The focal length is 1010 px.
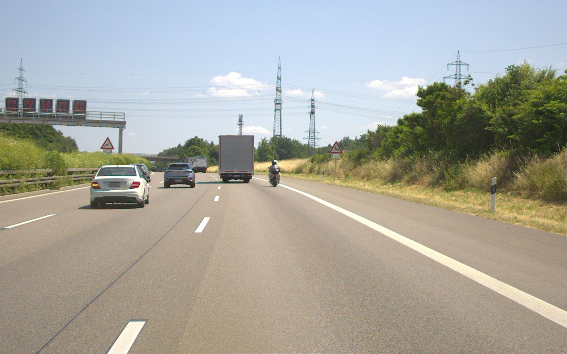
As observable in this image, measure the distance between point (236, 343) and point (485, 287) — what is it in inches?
183

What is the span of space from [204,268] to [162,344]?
607 centimetres

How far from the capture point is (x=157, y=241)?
62.3ft

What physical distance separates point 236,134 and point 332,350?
65.0 m

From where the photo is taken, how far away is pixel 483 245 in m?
18.4

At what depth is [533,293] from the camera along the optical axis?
1182cm

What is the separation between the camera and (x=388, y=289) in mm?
12076

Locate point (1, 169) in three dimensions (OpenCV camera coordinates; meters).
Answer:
(-11.86, -0.18, 42.90)

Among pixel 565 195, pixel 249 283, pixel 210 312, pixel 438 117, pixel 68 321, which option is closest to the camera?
pixel 68 321

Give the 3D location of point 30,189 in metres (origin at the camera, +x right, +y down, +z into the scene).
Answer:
(-11.49, 0.71, 46.30)

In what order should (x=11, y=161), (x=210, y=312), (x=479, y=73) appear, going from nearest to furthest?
(x=210, y=312) < (x=11, y=161) < (x=479, y=73)

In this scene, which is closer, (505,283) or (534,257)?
(505,283)

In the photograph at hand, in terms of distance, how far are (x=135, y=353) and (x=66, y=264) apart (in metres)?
7.30

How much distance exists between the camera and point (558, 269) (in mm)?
14476

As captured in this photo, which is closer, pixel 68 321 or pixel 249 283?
pixel 68 321

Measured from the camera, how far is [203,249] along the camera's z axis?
1742 cm

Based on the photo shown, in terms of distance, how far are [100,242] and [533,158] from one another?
24317 millimetres

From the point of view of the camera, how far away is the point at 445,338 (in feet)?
28.5

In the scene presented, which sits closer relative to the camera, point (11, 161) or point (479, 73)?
point (11, 161)

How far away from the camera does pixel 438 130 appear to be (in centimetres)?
6366

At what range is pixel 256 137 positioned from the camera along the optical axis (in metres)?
72.9

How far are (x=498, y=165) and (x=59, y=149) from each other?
87.6 ft

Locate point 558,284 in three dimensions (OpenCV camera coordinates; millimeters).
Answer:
(3469, 1378, 12664)
